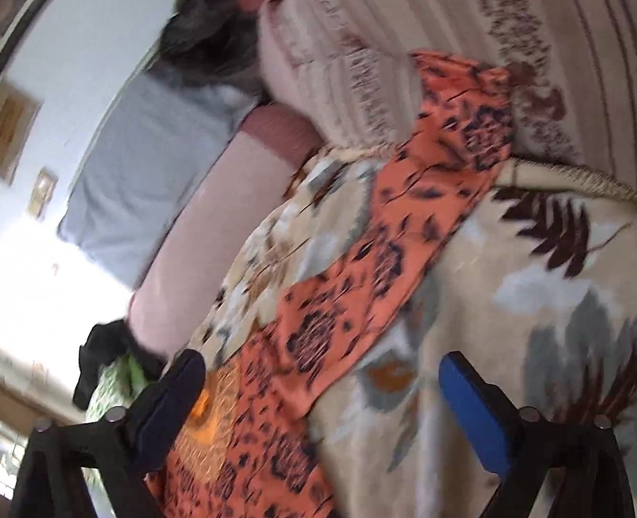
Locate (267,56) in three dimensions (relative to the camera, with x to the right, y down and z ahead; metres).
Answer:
(-0.123, -0.488, 0.585)

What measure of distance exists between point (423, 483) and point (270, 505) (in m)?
0.20

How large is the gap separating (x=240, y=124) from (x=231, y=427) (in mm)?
673

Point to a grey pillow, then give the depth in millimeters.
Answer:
[141, 167], 652 millimeters

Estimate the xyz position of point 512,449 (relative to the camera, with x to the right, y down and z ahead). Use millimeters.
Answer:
(53, 51, 55)

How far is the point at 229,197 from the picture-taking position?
63.7 cm

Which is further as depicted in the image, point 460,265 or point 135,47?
point 135,47

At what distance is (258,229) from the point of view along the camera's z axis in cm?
63.8

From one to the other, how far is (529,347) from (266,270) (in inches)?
19.10

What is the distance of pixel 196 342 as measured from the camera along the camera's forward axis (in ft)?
2.26

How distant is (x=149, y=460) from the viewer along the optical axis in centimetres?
6.1

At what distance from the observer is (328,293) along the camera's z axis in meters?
0.38

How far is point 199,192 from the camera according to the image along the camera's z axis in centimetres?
68.0

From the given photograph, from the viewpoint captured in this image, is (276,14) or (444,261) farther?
(276,14)

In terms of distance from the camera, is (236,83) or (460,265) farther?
(236,83)

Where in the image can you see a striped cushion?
(458, 24)

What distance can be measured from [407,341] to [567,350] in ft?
0.51

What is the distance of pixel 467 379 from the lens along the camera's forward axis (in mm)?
89

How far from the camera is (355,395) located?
0.28m
